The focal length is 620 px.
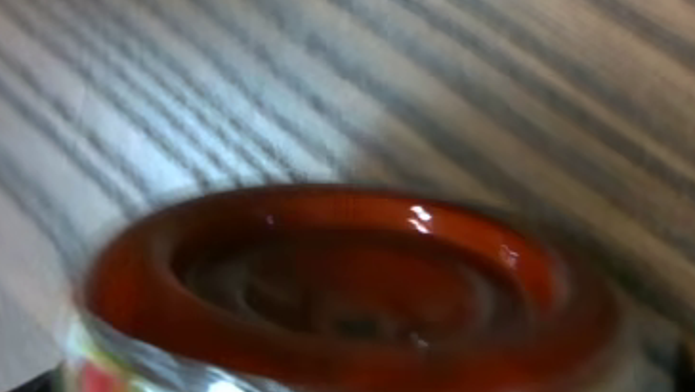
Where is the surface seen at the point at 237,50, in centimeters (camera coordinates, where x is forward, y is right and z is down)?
(11.5, -2.0, -2.7)

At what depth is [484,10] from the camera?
0.309 feet

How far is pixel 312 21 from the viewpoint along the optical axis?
0.352ft

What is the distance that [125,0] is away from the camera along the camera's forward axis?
4.86 inches

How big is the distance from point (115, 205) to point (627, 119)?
104 mm

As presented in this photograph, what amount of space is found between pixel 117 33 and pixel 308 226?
0.198ft

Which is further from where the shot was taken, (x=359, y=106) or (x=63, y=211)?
(x=63, y=211)

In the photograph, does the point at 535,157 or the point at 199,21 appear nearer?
the point at 535,157

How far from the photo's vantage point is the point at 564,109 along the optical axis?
93 millimetres

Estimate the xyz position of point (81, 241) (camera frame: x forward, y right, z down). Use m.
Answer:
(0.144, -0.060, 0.010)

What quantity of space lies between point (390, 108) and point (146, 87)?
53 millimetres

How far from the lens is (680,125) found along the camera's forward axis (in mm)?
86

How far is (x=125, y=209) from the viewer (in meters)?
0.136

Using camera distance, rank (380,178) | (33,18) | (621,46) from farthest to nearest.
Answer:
(33,18)
(380,178)
(621,46)

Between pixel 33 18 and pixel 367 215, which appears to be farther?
pixel 33 18

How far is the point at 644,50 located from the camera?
0.086 meters

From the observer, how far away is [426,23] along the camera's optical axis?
9.9 centimetres

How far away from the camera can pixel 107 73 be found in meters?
0.129

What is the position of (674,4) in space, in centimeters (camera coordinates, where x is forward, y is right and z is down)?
(8.3, 4.6, -2.7)

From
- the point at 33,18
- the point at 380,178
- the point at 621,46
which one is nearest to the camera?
the point at 621,46

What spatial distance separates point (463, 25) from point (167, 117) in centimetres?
6.2

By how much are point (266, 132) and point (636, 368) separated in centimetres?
7.4

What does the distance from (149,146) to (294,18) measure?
43mm
